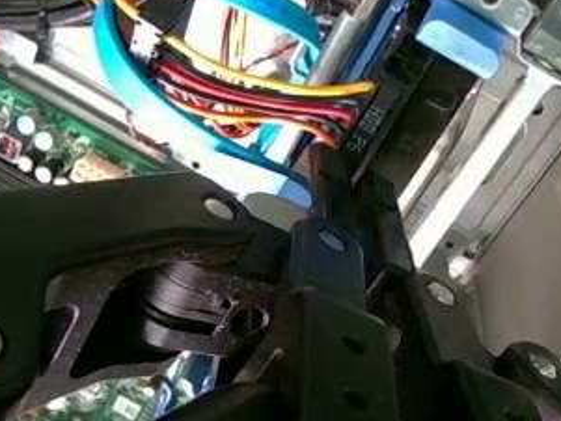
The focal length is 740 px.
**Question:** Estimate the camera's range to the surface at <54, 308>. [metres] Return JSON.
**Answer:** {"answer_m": 0.086}

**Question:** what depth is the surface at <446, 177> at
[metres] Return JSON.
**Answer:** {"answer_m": 0.167}

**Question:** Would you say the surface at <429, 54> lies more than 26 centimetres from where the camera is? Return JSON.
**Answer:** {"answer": false}

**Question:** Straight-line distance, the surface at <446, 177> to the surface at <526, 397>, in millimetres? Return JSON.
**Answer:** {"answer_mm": 76}

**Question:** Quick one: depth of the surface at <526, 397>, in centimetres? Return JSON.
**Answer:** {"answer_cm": 9.8}

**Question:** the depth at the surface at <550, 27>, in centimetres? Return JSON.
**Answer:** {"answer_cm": 14.8}

